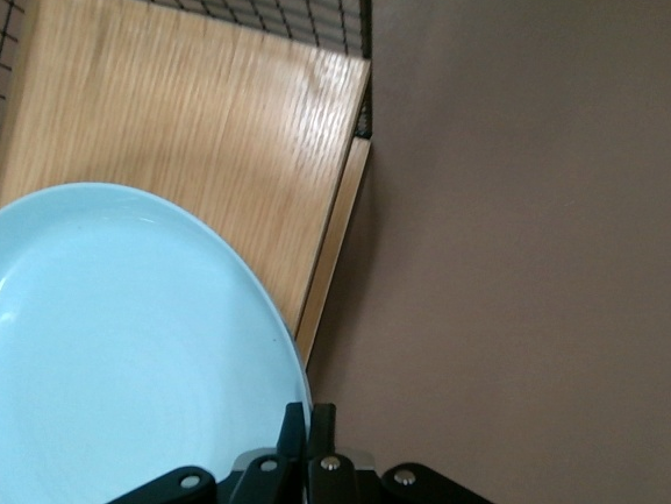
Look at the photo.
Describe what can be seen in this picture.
A black gripper at the bottom is closed on the rim of a light blue plate. Behind the plate is a light wooden surface with black wire mesh near the top. The right side of the view is a plain brownish surface.

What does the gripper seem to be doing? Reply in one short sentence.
It seems to be picking up or moving a plate.

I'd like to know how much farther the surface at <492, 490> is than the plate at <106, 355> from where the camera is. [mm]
The surface at <492, 490> is farther by 175mm.

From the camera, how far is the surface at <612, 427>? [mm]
The surface at <612, 427> sits about 346mm away.

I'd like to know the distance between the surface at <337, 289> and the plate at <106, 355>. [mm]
That's roughly 199mm.

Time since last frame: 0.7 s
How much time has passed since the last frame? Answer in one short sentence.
It has been 0.7 s since the last frame.

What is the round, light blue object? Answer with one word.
Plate

